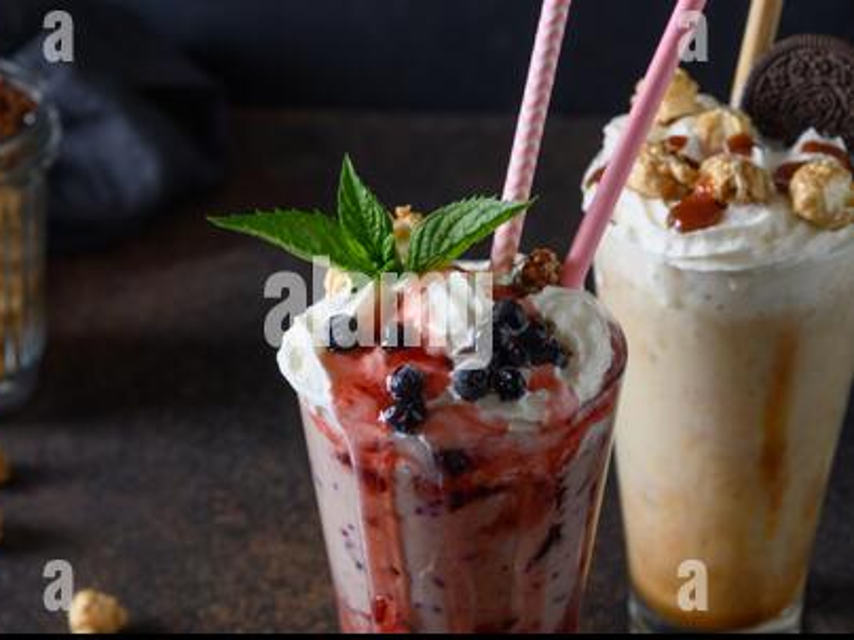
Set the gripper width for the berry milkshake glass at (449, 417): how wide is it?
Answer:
8.1 cm
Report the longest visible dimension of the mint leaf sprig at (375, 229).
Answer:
8.1 cm
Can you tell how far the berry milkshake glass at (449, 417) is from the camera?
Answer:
63.8 cm
